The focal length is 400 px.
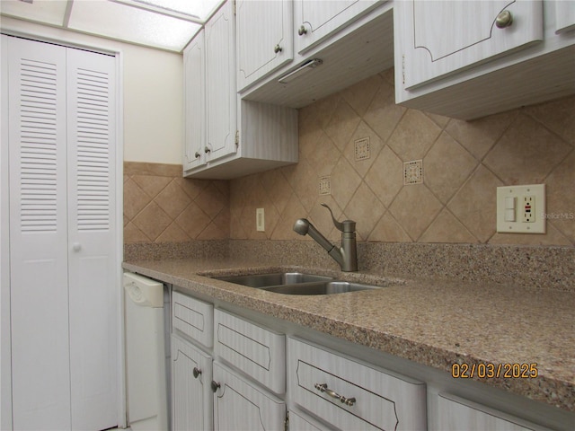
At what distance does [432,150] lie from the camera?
1318 mm

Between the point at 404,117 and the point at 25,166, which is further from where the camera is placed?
the point at 25,166

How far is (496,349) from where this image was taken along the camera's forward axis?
21.3 inches

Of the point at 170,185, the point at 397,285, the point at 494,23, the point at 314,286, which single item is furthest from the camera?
the point at 170,185

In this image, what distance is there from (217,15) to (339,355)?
5.82 feet

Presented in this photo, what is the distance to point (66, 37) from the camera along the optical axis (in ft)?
6.95

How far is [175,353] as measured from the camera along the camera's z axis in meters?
1.61

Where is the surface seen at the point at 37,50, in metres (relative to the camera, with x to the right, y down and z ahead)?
(-1.28, -0.84, 2.05)

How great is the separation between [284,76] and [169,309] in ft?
3.45

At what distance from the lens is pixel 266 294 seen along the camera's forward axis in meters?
1.03

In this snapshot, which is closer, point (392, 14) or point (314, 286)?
point (392, 14)

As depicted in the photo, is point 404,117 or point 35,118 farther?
point 35,118

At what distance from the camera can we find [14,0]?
186 cm

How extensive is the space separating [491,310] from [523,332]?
0.55ft

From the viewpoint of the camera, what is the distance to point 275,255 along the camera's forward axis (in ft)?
6.89

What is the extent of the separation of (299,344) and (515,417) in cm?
45

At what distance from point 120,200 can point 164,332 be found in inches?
36.2

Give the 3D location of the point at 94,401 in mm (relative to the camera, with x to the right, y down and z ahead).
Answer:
(-1030, 997, 2143)

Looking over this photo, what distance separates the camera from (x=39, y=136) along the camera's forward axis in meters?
2.04

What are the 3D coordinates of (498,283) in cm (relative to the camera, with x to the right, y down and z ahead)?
(58, 19, 111)

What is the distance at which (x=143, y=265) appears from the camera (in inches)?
80.8

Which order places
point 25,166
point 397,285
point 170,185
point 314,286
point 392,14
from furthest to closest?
point 170,185 > point 25,166 > point 314,286 > point 397,285 > point 392,14

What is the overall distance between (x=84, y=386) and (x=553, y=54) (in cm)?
242
